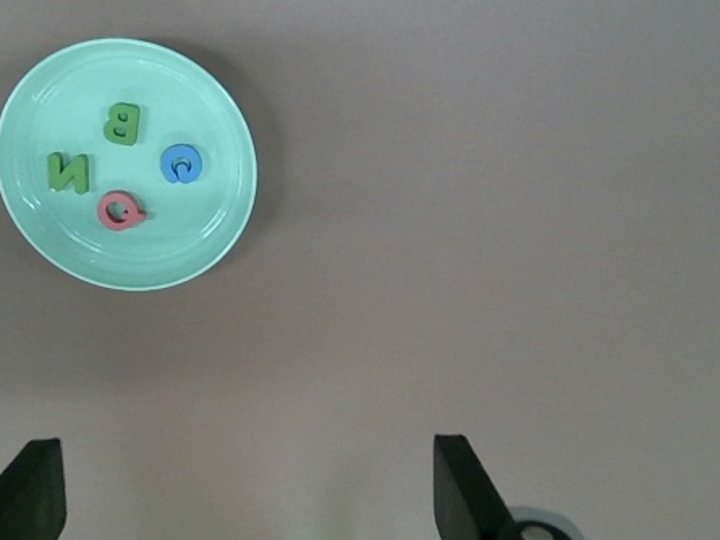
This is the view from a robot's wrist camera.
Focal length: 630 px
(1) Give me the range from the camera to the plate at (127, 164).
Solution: 49.6 cm.
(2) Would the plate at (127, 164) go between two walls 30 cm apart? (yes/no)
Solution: Yes.
